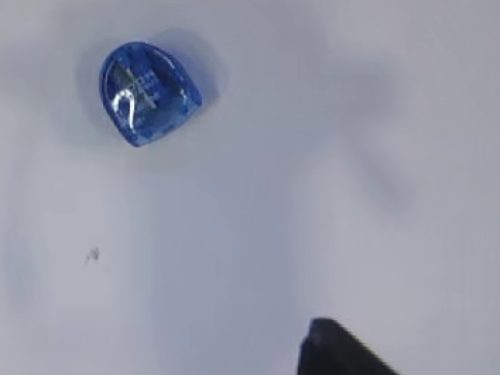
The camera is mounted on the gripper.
Question: Figure out the distance from the fingertips to the blue pencil sharpener @ <150, 95>.
Answer: 0.177 m.

